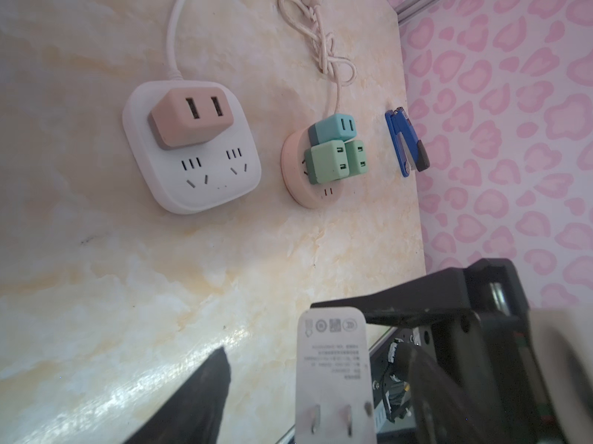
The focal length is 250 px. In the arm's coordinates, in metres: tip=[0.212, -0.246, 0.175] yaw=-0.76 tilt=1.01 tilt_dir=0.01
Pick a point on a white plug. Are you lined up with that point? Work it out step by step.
White plug: at (332, 377)
Going straight down, the gripper lands at: (158, 313)
Offset right in the image ≈ 0.013 m
Offset up in the image ≈ -0.008 m
Image right, in the arm's axes = (cos(yaw), sin(yaw)) = (cos(-0.76), sin(-0.76)) = (0.725, -0.689)
Image up, in the arm's axes = (-sin(yaw), cos(yaw)) = (0.689, 0.725)
Move = offset right · image right + offset up · image up = 0.013 · (0.725, -0.689) + (-0.008) · (0.689, 0.725) = (0.004, -0.015) m
Target = tip + move = (0.212, -0.246) + (0.004, -0.015) = (0.216, -0.261) m
Length of the move = √(0.004² + (-0.015)²) = 0.016 m
Lined up (within 0.02 m)? 0.016 < 0.02, so yes
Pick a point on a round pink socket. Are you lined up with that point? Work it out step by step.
Round pink socket: at (296, 170)
Going straight down, the gripper lands at: (158, 313)
Offset right in the image ≈ 0.125 m
Offset up in the image ≈ 0.140 m
Image right, in the arm's axes = (cos(yaw), sin(yaw)) = (cos(-0.76), sin(-0.76)) = (0.725, -0.689)
Image up, in the arm's axes = (-sin(yaw), cos(yaw)) = (0.689, 0.725)
Move = offset right · image right + offset up · image up = 0.125 · (0.725, -0.689) + 0.140 · (0.689, 0.725) = (0.187, 0.015) m
Target = tip + move = (0.212, -0.246) + (0.187, 0.015) = (0.399, -0.231) m
Length of the move = √(0.187² + 0.015²) = 0.188 m
Lined up (within 0.02 m)? 0.188 ≥ 0.02, so no
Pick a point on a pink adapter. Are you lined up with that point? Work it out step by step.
Pink adapter: at (192, 114)
Going straight down, the gripper lands at: (158, 313)
Offset right in the image ≈ -0.015 m, after correcting for the viewing angle (in raw pixels, the point is right of the landing spot)
Offset up in the image ≈ 0.126 m
Image right, in the arm's axes = (cos(yaw), sin(yaw)) = (cos(-0.76), sin(-0.76)) = (0.725, -0.689)
Image up, in the arm's axes = (-sin(yaw), cos(yaw)) = (0.689, 0.725)
Move = offset right · image right + offset up · image up = -0.015 · (0.725, -0.689) + 0.126 · (0.689, 0.725) = (0.076, 0.102) m
Target = tip + move = (0.212, -0.246) + (0.076, 0.102) = (0.288, -0.144) m
Length of the move = √(0.076² + 0.102²) = 0.127 m
Lined up (within 0.02 m)? 0.127 ≥ 0.02, so no
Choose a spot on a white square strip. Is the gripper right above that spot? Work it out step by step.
White square strip: at (192, 153)
Going straight down, the gripper lands at: (158, 313)
Offset right in the image ≈ 0.004 m
Offset up in the image ≈ 0.121 m
Image right, in the arm's axes = (cos(yaw), sin(yaw)) = (cos(-0.76), sin(-0.76)) = (0.725, -0.689)
Image up, in the arm's axes = (-sin(yaw), cos(yaw)) = (0.689, 0.725)
Move = offset right · image right + offset up · image up = 0.004 · (0.725, -0.689) + 0.121 · (0.689, 0.725) = (0.086, 0.085) m
Target = tip + move = (0.212, -0.246) + (0.086, 0.085) = (0.298, -0.161) m
Length of the move = √(0.086² + 0.085²) = 0.121 m
Lined up (within 0.02 m)? 0.121 ≥ 0.02, so no
